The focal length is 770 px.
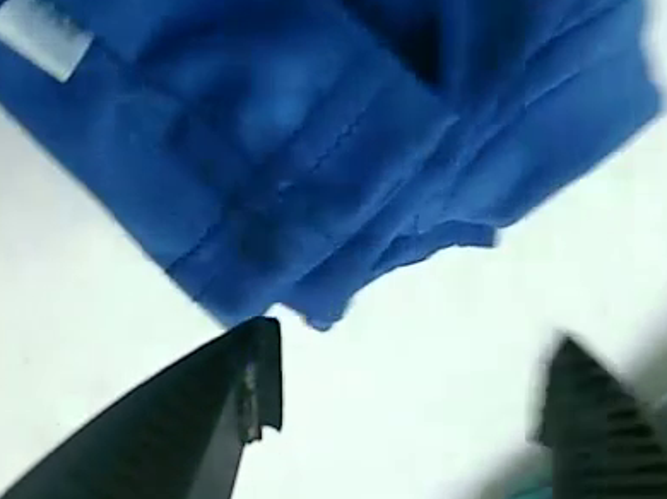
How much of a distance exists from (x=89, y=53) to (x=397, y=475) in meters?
0.14

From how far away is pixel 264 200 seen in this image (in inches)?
6.14

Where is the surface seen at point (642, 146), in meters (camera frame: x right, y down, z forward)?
(0.070, -0.023, 0.175)

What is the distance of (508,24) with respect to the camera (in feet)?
0.47

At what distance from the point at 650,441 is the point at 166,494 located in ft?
0.20

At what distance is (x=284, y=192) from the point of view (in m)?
0.15

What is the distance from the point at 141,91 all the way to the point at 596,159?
3.67 inches

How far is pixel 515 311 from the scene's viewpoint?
0.20 m

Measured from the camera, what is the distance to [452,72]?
14.6cm

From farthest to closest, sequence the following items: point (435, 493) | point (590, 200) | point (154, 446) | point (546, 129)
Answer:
point (435, 493)
point (590, 200)
point (546, 129)
point (154, 446)

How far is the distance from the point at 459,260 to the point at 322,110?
0.06 meters

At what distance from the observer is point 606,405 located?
0.350 ft

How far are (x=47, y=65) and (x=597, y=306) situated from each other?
0.14m

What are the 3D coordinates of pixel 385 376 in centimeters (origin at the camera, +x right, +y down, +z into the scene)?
(1.4, 3.4, 20.4)

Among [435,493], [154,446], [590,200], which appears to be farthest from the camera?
[435,493]

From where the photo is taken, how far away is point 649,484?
92mm

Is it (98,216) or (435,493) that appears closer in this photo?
(98,216)

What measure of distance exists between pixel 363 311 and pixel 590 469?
0.344 feet

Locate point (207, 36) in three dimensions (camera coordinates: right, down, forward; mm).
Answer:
(-25, -42, 152)

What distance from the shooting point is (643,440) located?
0.327ft

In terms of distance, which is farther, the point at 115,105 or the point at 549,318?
the point at 549,318

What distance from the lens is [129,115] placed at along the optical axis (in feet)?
0.52
